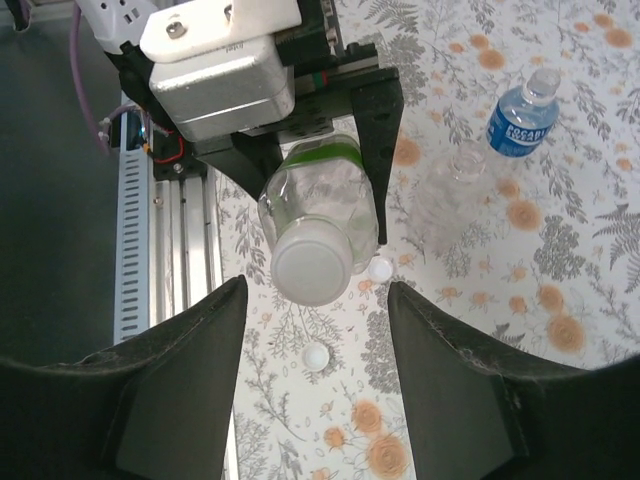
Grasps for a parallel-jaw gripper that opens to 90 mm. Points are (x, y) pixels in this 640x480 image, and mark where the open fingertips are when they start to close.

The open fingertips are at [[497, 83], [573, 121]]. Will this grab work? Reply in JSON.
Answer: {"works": false, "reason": "slips"}

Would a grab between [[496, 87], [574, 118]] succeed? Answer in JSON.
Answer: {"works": false, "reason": "slips"}

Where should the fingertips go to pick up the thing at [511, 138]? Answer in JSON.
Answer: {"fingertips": [[490, 112], [569, 91]]}

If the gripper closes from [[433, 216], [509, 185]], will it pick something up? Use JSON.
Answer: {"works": false, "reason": "slips"}

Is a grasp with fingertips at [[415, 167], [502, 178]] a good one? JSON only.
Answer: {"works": true}

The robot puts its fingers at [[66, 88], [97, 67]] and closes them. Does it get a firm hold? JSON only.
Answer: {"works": true}

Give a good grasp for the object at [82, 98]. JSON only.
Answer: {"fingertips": [[73, 83], [90, 71]]}

